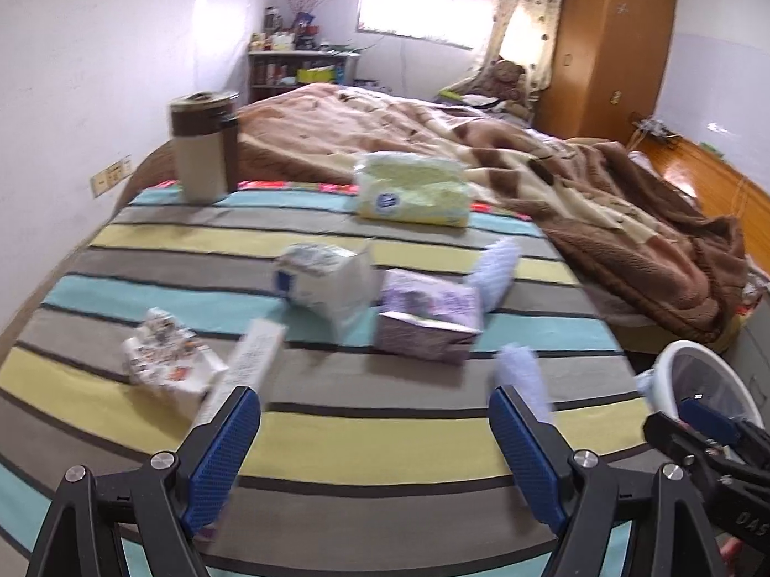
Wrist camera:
Q: With respect to the purple box at (424,319), what is the relative position of the crumpled wrapper at (170,352) along the camera's left/right, up/down and forward/back axes? Answer in inches.
A: Left: 6.3 inches, down: 0.8 inches, back: 1.7 inches
Q: For moving the purple box at (424,319) to the tissue pack at (413,186), state the direction in the image: up or down.
A: Up
Q: If the brown-and-cream flask at (203,147) stays put, which way does the purple box at (424,319) go to reach it, right or left?
A: Left
